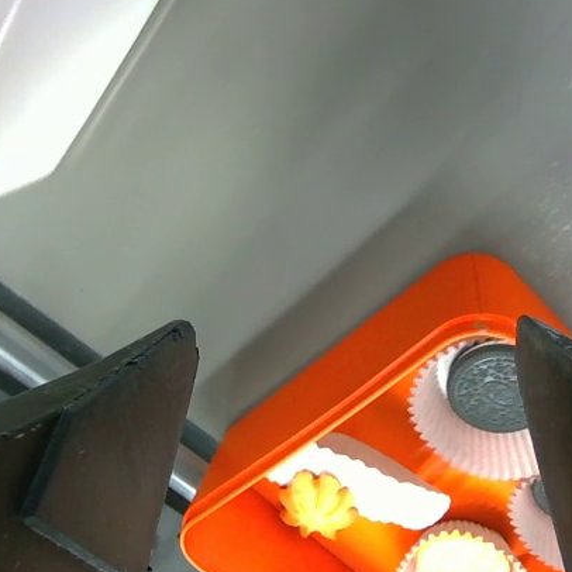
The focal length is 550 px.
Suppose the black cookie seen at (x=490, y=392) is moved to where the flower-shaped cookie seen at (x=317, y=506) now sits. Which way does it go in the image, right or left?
Left.
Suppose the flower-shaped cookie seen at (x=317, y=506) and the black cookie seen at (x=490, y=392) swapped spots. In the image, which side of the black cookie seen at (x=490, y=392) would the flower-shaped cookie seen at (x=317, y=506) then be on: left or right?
Right.
